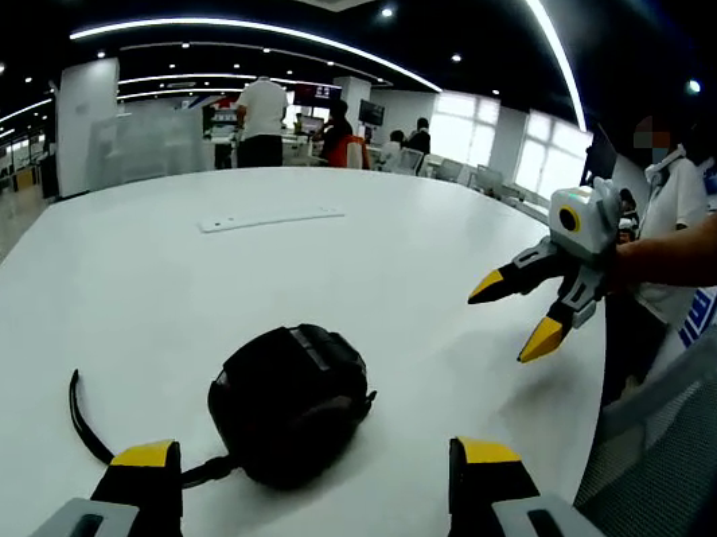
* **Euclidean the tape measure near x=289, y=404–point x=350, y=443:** 84 millimetres
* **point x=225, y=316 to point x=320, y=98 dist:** 5887 millimetres
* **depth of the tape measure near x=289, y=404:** 108 millimetres
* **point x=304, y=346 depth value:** 126 millimetres
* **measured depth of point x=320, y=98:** 4974 millimetres
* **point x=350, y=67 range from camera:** 5346 millimetres
